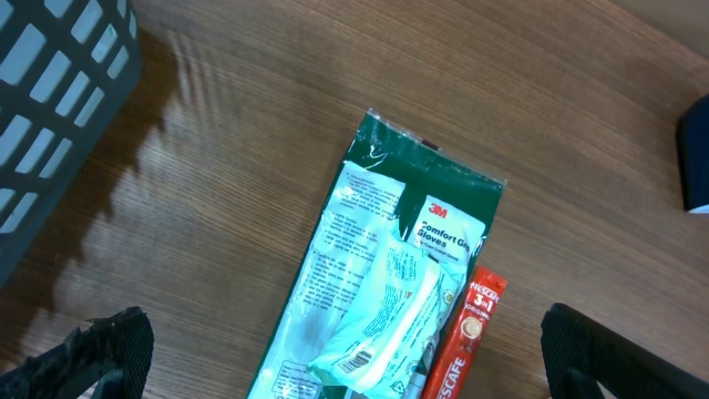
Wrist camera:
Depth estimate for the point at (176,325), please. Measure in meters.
0.262m from the camera.
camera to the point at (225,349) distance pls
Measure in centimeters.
Close to 26.6cm.
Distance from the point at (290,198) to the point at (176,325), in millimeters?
125mm
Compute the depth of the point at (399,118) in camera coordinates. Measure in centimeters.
About 32.1cm from the camera.
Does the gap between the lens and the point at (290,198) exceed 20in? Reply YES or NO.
NO
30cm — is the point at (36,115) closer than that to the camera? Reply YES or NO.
YES
